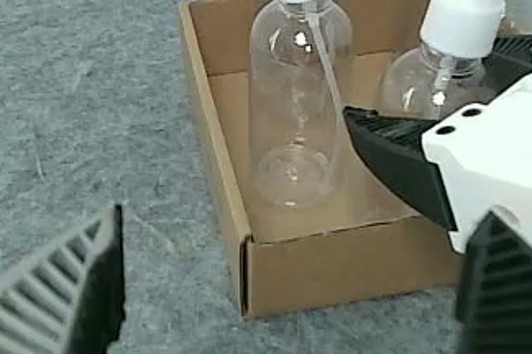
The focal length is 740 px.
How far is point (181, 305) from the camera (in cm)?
30.0
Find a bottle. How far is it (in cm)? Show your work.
Pixel: (301, 31)
Edges: (250, 40), (352, 40)
Size in the image = 352 − 250 = 102 px
Real size ≈ 4.0 cm
Depth = focal length × real size ÷ size in the image = 740 × 4.0 ÷ 102 = 29.0 cm
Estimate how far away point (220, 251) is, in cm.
31.9
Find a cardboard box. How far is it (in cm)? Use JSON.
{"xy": [360, 245], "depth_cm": 26.8}
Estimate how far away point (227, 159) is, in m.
0.288
